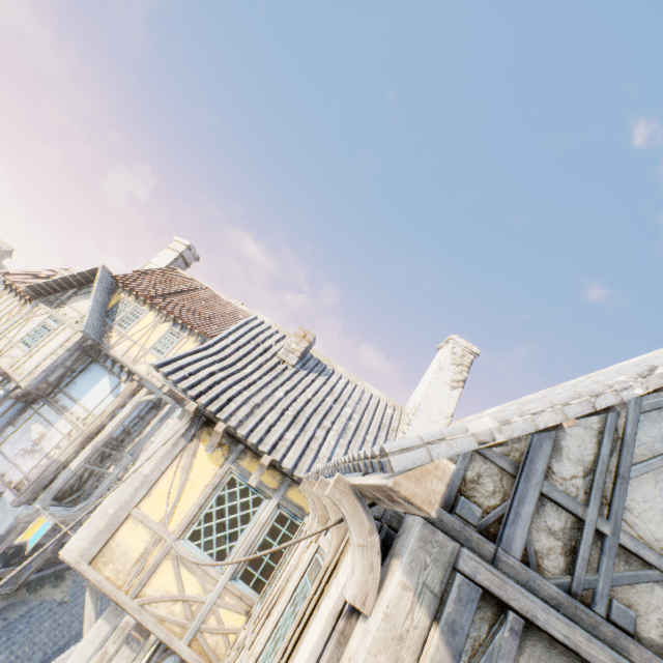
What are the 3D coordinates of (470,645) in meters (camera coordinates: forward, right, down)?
(1.84, 0.77, 1.74)

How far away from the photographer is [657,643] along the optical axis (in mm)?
2068

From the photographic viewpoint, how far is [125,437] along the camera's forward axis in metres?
16.3

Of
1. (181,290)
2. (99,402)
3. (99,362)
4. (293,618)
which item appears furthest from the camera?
(181,290)

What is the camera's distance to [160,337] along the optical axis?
609 inches

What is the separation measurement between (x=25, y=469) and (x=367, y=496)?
17207mm

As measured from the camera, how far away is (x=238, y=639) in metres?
4.98

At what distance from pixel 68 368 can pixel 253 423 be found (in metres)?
13.6

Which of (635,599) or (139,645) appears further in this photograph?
(139,645)

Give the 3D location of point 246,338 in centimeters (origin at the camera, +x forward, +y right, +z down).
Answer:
(852, -220, 17)

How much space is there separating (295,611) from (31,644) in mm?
16822

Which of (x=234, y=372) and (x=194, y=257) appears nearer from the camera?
(x=234, y=372)

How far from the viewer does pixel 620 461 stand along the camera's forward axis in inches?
98.7

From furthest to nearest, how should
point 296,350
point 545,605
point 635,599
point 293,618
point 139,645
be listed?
1. point 296,350
2. point 139,645
3. point 293,618
4. point 635,599
5. point 545,605

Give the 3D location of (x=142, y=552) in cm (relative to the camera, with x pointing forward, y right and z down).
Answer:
(544, -310, 363)

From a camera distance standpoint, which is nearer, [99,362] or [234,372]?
[234,372]

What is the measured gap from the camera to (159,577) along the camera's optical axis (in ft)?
17.5

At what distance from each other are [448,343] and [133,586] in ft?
27.9

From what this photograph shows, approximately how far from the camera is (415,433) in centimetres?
794

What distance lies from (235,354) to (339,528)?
5597 millimetres

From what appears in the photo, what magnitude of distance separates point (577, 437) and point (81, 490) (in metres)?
19.4

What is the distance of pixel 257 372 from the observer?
7.67 meters

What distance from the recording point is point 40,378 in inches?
558
